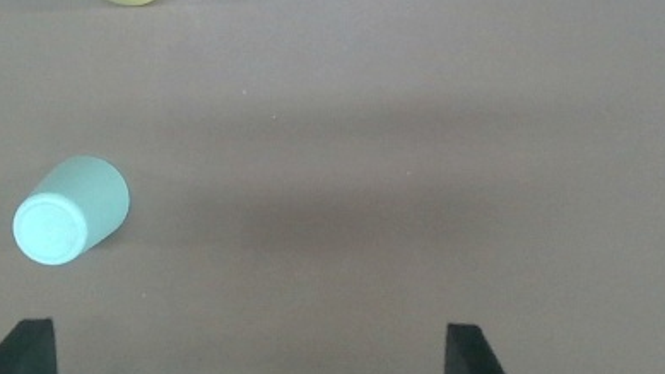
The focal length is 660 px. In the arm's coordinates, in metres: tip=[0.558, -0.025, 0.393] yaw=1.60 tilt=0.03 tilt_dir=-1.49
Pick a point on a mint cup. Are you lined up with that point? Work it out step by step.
Mint cup: pixel (79, 205)
Where the gripper would land: (297, 114)
Gap right in the picture ≈ -0.159 m
Gap up in the picture ≈ -0.054 m
Picture right, in the arm's axes = (cos(yaw), sin(yaw)) = (cos(1.60), sin(1.60)) = (-0.029, 1.000)
Picture up, in the arm's axes = (-sin(yaw), cos(yaw)) = (-1.000, -0.029)
Move = gap right · picture right + gap up · picture up = -0.159 · (-0.029, 1.000) + (-0.054) · (-1.000, -0.029) = (0.059, -0.157) m
New position = tip + move = (0.558, -0.025) + (0.059, -0.157) = (0.617, -0.182) m
Distance to move = √(0.059² + (-0.157)²) = 0.168 m
Lined up (within 0.02 m)? 0.168 ≥ 0.02, so no
